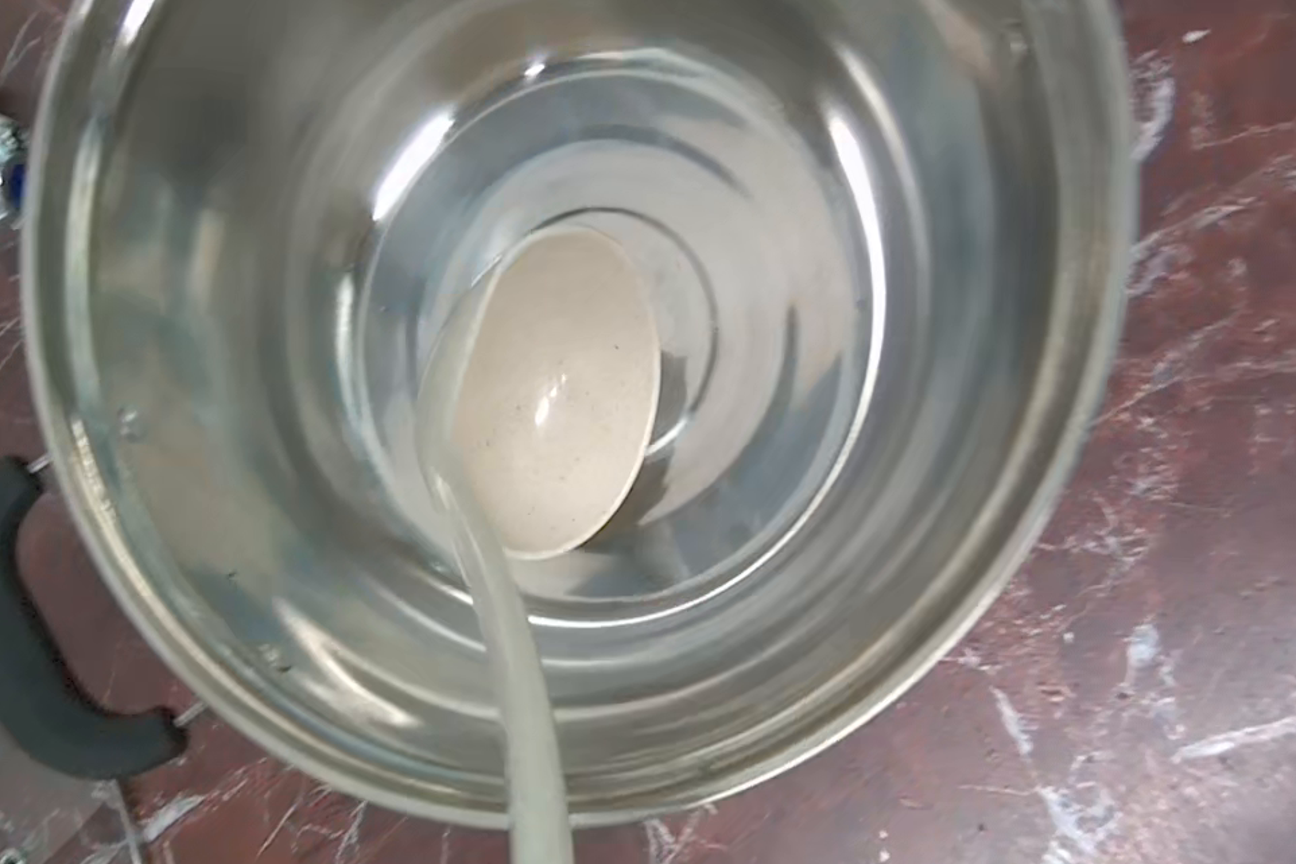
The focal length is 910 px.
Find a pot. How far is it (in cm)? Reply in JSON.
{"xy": [1089, 274], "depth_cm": 18.7}
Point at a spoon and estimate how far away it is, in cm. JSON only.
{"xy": [550, 399], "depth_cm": 26.0}
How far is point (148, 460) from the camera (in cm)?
24.6
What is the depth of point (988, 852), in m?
0.293
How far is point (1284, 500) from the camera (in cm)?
27.8
